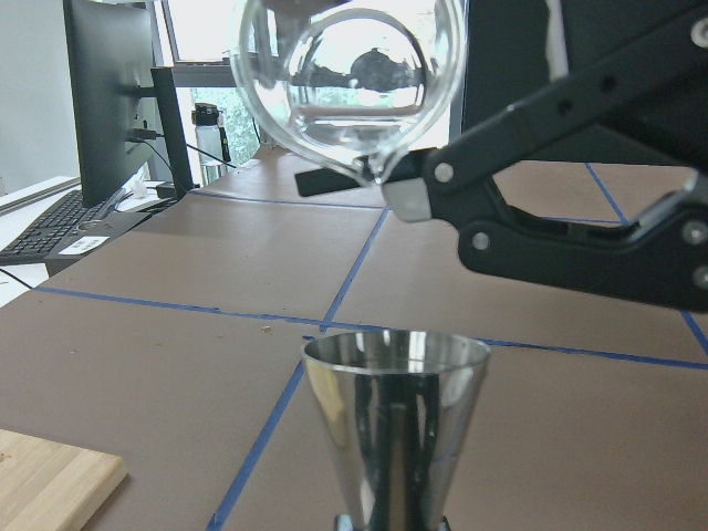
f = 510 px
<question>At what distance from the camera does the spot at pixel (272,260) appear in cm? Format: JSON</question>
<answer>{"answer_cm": 74.1}</answer>
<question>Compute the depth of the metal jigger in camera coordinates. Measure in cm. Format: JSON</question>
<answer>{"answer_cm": 13.2}</answer>
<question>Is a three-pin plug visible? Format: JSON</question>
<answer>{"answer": false}</answer>
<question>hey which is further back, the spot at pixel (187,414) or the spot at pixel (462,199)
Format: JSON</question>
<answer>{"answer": "spot at pixel (187,414)"}</answer>
